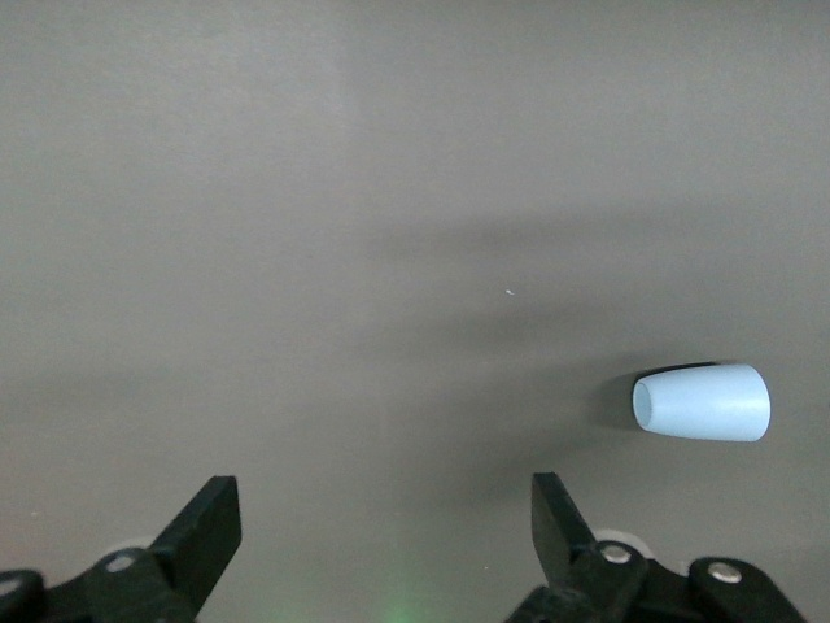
Input: Would you mind estimating how wide the cup located at x=719, y=403 is, in centimetres? A rough figure will do.
Output: ~7 centimeters
Input: What's the range from the camera to the cup located at x=719, y=403, in centimetres? A rough figure will do.
Output: ~48 centimeters
